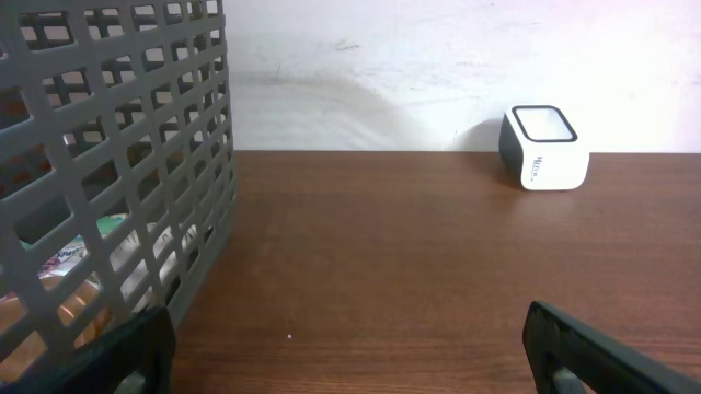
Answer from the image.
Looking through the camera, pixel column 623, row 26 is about 515 mm away.
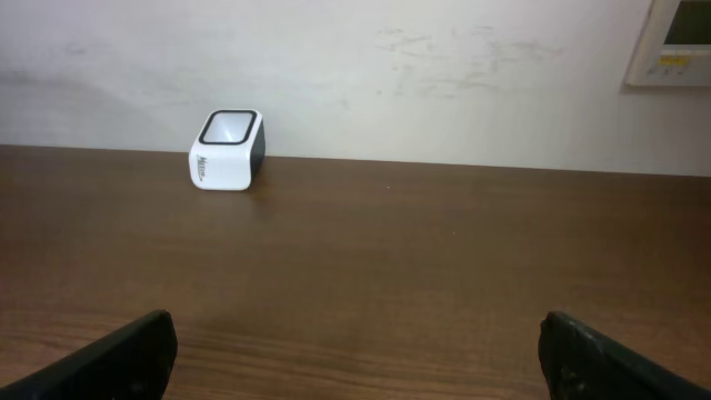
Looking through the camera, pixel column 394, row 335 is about 303 mm away.
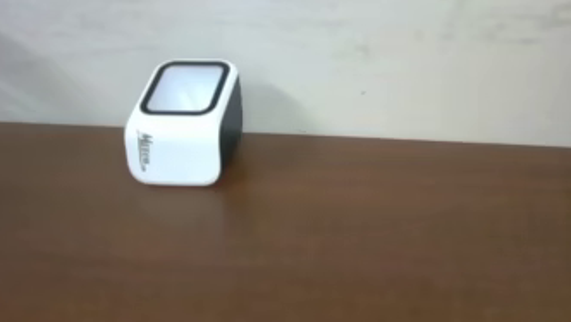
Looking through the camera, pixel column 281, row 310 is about 375 mm away.
